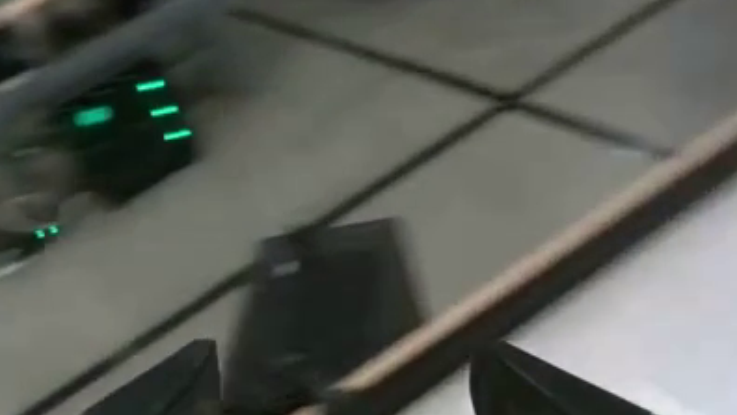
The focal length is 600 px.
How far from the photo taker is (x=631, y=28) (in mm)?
2377

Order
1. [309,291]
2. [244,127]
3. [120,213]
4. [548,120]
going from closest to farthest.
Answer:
[309,291], [548,120], [120,213], [244,127]

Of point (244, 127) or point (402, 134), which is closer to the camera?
point (402, 134)

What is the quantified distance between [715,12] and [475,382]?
2.589 m

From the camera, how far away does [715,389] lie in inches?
12.92

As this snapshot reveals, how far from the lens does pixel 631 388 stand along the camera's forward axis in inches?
13.39

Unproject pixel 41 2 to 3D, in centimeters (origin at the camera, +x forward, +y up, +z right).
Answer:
(217.4, 76.8, -122.1)

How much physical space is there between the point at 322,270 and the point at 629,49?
5.922ft

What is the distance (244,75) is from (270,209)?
1260 millimetres

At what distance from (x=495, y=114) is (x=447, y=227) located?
58.6 centimetres

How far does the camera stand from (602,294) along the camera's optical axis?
39.6cm

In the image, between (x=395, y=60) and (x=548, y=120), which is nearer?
(x=548, y=120)

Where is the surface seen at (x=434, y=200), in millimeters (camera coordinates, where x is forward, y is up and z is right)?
(1880, 18, 192)

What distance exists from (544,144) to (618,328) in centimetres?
164.9

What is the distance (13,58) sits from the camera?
2269 mm

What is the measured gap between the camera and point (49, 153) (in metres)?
2.390

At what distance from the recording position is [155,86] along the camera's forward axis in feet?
7.534

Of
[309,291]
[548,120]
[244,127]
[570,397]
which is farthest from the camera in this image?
[244,127]

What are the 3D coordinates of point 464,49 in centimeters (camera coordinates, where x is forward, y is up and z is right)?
(263.4, 64.7, 38.3)

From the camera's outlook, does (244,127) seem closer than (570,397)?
No

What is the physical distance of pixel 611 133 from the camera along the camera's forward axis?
1.914 m

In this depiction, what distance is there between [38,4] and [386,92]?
137.4 centimetres

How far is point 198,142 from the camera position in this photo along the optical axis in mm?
2600
